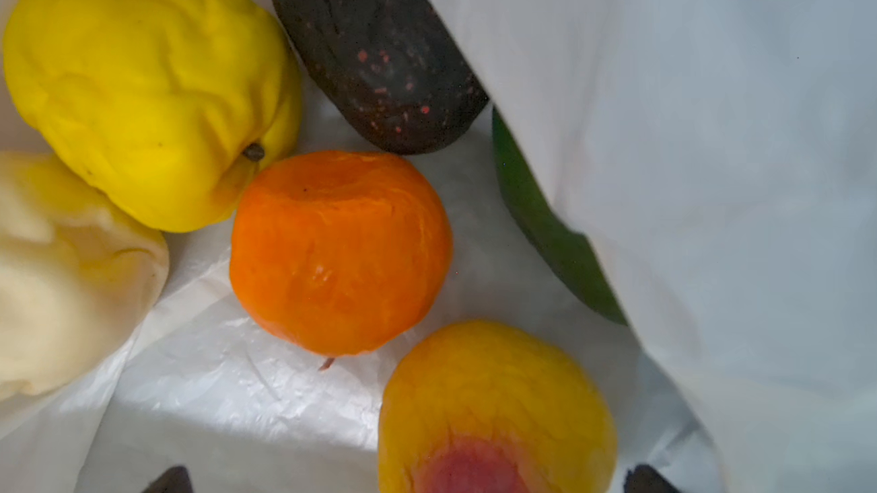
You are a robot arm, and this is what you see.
**Question:** Scanning the picture right to left like Arabic text, which would you reach first, the cream-white fruit seen at (1, 280) or the orange seen at (341, 252)? Format: JSON
**Answer:** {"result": "the orange"}

**Question:** Which object has less sideways clearance from the picture's left border, the yellow-red peach or the lumpy yellow fruit seen at (147, 91)? Format: JSON
**Answer:** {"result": "the lumpy yellow fruit"}

**Question:** If the arm picks up the cream-white fruit seen at (1, 280) and sets it down on the yellow-red peach, is its sideways motion in the image rightward? Format: JSON
**Answer:** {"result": "yes"}

**Question:** Once the photo is flipped left to right, which side of the frame holds the lumpy yellow fruit seen at (147, 91), right or left? Format: JSON
**Answer:** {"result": "right"}

